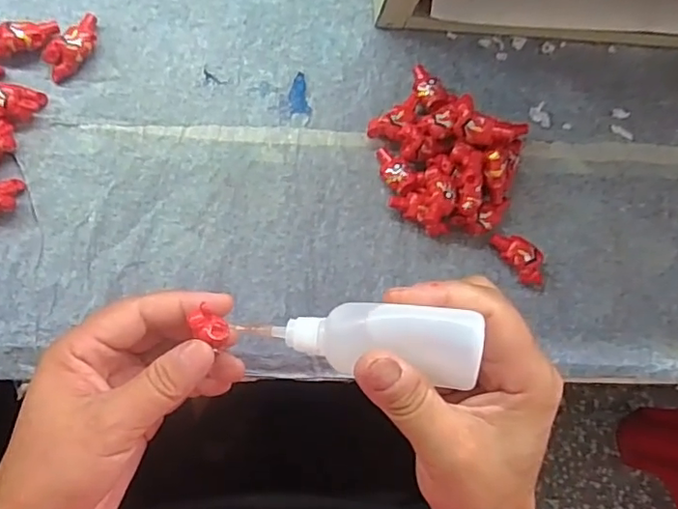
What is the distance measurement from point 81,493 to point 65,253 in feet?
0.451

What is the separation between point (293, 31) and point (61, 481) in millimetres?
285

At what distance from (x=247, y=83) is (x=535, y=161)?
0.606 feet

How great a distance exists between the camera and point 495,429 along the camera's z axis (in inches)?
9.38

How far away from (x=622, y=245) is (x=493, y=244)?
0.086m

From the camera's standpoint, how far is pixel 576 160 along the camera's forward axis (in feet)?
1.251

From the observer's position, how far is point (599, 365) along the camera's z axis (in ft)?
1.168

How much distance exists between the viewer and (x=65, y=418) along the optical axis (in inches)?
9.15

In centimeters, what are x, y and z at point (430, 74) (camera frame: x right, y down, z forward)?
(5.5, -11.0, 37.2)

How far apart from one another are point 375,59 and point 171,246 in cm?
17.2

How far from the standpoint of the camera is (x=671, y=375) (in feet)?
1.193

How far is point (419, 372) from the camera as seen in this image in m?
0.230

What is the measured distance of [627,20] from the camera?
402mm

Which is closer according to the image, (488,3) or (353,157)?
(353,157)

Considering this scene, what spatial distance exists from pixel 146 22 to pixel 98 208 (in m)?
0.118

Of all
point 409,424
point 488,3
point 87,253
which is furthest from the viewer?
point 488,3

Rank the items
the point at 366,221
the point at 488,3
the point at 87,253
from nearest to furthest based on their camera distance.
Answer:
the point at 87,253
the point at 366,221
the point at 488,3

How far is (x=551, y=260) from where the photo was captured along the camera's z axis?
36.2 cm

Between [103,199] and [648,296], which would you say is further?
[648,296]

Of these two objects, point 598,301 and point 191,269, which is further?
point 598,301

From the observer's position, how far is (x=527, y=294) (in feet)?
1.171

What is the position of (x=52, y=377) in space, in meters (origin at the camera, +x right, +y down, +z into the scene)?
(-0.131, 0.056, 0.244)

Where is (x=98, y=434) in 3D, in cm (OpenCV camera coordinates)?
(-10.3, 7.7, 23.0)
